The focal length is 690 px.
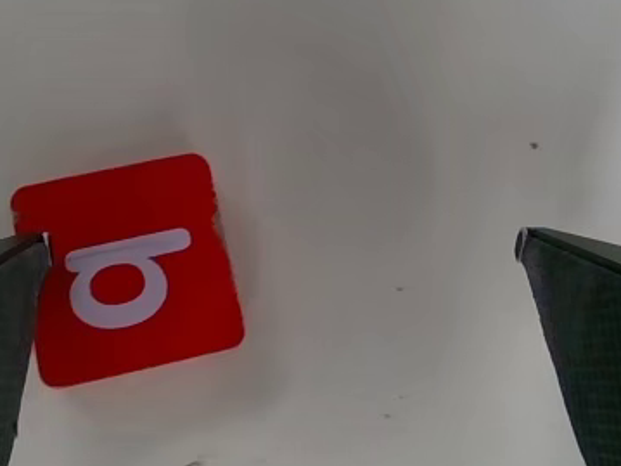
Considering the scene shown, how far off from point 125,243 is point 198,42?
41mm

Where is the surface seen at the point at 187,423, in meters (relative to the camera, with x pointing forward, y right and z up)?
(0.112, -0.020, -0.031)

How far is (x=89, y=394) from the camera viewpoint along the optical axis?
4.32 inches

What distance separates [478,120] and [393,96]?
1.7 centimetres

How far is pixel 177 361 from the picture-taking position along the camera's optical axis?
11.4 centimetres

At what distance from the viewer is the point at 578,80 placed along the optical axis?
133mm

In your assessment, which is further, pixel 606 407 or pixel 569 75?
pixel 569 75

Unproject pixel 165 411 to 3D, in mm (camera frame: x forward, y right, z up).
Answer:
(112, -24, -29)

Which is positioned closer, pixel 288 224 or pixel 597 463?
pixel 597 463

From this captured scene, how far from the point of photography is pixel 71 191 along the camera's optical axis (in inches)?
4.07

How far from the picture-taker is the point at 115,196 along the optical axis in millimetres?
104

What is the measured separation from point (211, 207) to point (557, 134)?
6.8cm

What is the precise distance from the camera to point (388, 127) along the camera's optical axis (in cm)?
12.5

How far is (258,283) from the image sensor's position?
0.118m

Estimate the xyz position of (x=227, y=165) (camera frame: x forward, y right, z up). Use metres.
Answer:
(0.120, -0.015, 0.012)

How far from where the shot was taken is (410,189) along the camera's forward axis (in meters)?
0.124

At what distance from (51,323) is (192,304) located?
21mm

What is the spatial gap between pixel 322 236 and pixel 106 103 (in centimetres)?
4.5

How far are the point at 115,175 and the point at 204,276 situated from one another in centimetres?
2.1

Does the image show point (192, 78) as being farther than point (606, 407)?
Yes

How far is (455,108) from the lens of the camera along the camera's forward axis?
0.128m
